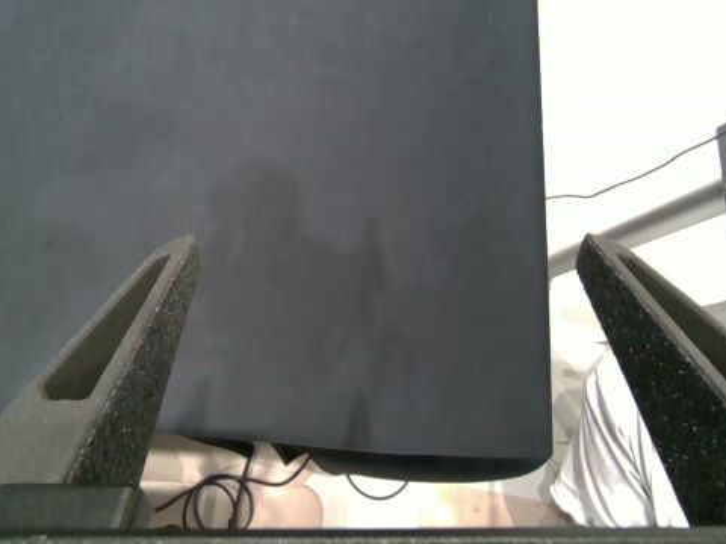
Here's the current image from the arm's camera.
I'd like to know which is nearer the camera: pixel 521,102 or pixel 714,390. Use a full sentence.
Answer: When pixel 521,102 and pixel 714,390 are compared by distance to the camera, the closer is pixel 714,390.
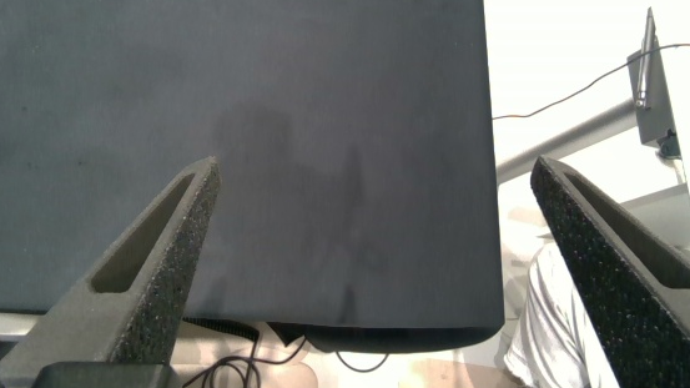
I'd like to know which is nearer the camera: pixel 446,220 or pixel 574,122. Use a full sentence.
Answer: When pixel 446,220 and pixel 574,122 are compared by distance to the camera, the closer is pixel 446,220.
